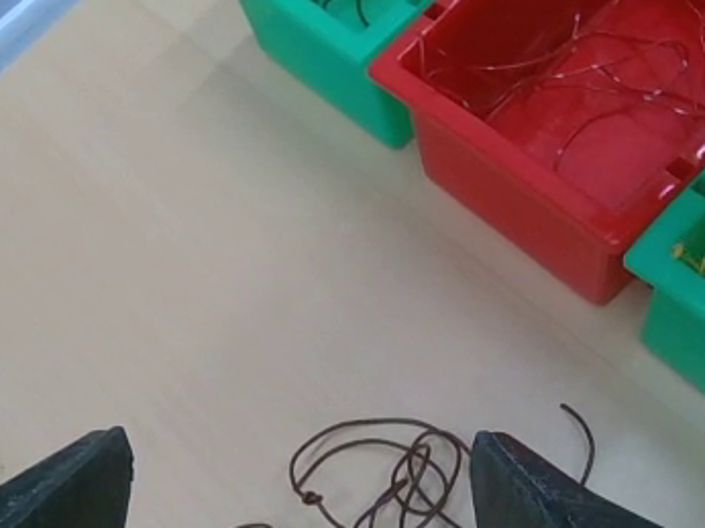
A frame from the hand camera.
Estimate depth: the point at (534,162). Looks like 27.5 cm.
Who is nearer to the camera, the point at (363,13) or the point at (267,451)? The point at (267,451) is the nearer one.
how far away is the point at (345,221) from the camera in this shot The point at (345,221) sits about 37.3 cm away.
